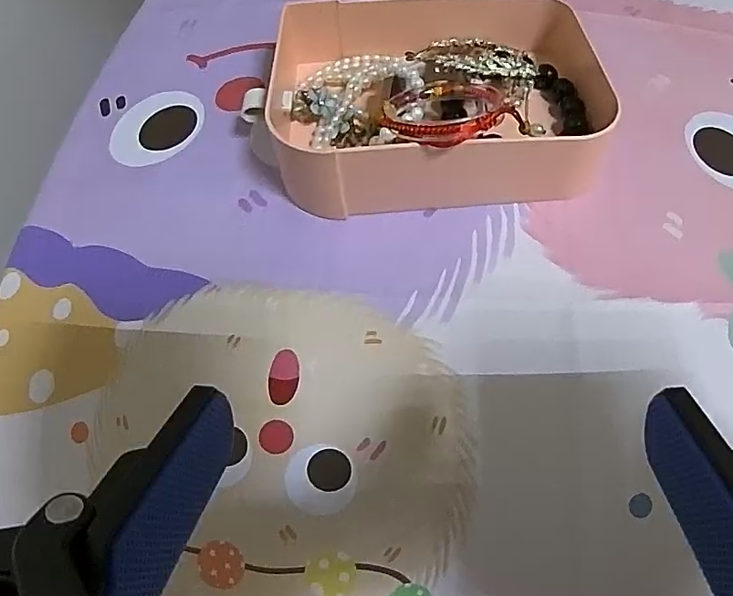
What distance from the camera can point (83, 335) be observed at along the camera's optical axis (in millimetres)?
259

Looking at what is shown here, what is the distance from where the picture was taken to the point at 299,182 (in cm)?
26.1

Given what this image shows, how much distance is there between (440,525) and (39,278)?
0.243 meters

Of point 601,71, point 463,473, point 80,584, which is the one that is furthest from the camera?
point 601,71

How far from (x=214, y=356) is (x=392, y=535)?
11.0cm

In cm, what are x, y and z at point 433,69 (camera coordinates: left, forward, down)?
(-3.5, 28.8, -12.5)

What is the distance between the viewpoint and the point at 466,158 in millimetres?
243

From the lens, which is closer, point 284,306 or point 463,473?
point 463,473

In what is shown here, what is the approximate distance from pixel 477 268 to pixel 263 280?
10.1 centimetres

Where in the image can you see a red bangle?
(443, 109)

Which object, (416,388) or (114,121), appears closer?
(416,388)

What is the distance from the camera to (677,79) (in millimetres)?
313

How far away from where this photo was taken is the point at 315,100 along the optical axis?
29.7 cm

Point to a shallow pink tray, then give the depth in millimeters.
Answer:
(436, 182), 258 millimeters

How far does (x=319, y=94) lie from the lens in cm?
29.8

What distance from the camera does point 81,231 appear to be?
0.291 metres

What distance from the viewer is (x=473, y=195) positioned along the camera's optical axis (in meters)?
0.266

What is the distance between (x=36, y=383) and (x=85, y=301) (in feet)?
0.167

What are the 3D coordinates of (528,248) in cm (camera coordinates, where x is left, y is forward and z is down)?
(-7.7, 25.9, -2.3)
